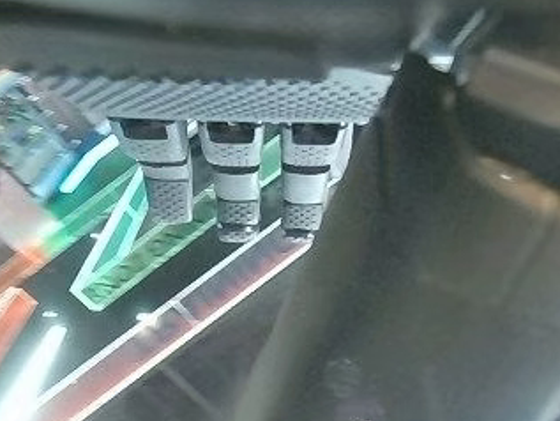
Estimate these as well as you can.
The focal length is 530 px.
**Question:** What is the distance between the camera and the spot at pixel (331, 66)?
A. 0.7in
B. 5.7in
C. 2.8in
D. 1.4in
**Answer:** C.

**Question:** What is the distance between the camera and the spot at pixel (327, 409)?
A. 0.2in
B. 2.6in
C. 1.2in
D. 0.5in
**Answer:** B.

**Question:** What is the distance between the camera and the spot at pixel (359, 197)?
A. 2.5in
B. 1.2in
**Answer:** A.

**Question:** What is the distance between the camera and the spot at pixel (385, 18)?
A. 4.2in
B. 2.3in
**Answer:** B.

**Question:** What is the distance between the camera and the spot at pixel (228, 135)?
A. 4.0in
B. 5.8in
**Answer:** B.

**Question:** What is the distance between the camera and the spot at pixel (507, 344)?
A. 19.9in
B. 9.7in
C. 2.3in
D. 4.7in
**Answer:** C.

